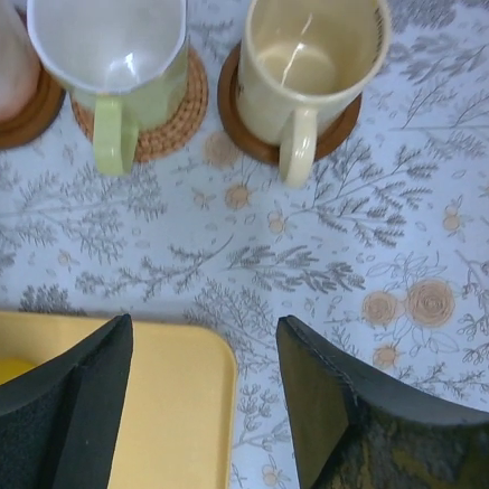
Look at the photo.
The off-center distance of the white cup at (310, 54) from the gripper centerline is 8 cm right.
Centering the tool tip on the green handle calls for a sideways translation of 5 cm left.
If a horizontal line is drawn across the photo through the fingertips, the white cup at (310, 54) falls above it.
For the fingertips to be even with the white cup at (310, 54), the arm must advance 25 cm.
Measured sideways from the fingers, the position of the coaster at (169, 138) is 3 cm left.
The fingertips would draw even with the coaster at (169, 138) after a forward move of 21 cm.
